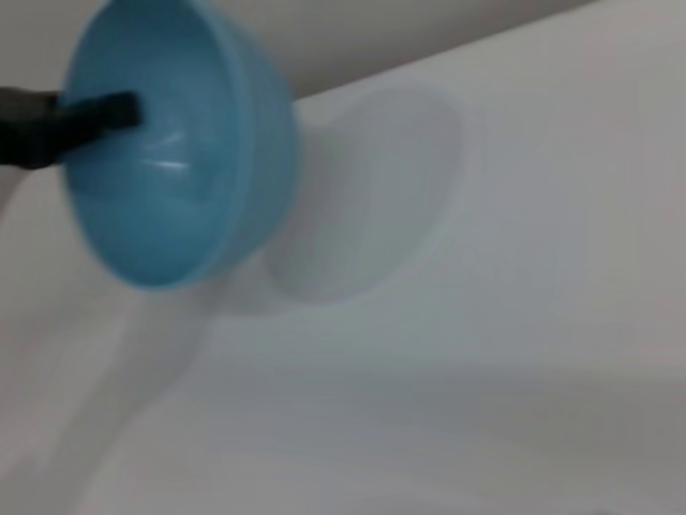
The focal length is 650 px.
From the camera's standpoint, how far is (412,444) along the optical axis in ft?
0.975

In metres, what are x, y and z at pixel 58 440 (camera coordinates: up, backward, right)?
(-0.132, -0.478, -0.213)

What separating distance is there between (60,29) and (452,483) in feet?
1.549

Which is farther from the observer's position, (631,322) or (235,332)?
(235,332)

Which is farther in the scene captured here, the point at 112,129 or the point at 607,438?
the point at 112,129

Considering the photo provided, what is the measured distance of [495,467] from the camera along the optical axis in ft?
0.880

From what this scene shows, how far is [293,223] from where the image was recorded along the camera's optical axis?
43.6 centimetres

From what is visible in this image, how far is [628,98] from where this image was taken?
12.59 inches

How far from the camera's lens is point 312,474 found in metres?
0.323

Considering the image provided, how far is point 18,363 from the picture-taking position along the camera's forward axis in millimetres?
579

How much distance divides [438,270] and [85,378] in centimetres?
30.8

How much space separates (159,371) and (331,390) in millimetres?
158

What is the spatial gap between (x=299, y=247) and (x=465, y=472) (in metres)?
0.192

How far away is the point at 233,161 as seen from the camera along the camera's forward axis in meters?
0.369

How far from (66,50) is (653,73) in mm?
463

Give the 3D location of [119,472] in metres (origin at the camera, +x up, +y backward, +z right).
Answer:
(-0.135, -0.415, -0.146)

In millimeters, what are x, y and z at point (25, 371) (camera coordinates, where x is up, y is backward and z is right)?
(-97, -564, -280)

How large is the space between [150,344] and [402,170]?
0.222m

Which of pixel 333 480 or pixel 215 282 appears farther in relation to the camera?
pixel 215 282

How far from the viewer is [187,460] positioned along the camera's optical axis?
0.383 meters

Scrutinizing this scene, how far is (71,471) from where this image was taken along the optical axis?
44.8 cm
